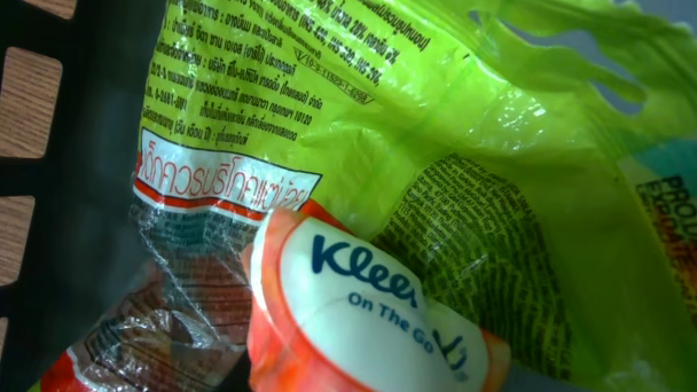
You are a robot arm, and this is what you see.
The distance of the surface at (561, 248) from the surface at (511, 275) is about 16 mm.
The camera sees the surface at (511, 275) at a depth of 97 mm.
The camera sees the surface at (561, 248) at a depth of 98 mm.
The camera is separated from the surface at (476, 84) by 101 mm.
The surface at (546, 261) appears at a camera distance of 98 mm.
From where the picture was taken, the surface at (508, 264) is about 97 mm away.
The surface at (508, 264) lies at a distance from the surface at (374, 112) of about 55 mm.
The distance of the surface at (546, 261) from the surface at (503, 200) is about 20 mm.
